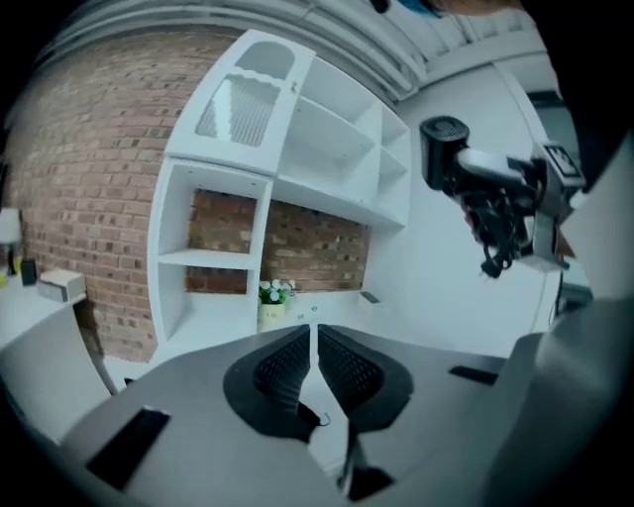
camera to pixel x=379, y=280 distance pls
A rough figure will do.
85 cm.
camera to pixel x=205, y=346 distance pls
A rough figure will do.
33 cm.
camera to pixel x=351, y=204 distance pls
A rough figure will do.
55 cm.
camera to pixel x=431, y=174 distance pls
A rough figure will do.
19 cm.
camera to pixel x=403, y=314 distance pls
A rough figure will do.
69 cm.
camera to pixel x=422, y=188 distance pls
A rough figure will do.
67 cm.
